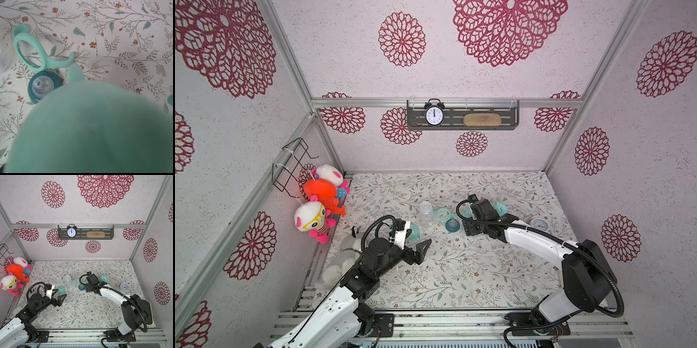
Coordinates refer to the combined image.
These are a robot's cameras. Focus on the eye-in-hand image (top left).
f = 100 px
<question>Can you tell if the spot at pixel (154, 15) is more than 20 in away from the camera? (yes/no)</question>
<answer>no</answer>
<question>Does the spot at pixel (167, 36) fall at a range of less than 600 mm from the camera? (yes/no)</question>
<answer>yes</answer>
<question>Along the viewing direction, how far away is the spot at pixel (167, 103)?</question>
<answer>about 23.2 cm</answer>
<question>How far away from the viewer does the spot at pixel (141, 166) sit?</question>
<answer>about 6.6 cm</answer>
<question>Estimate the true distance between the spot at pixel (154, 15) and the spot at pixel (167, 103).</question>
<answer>about 22.1 cm</answer>
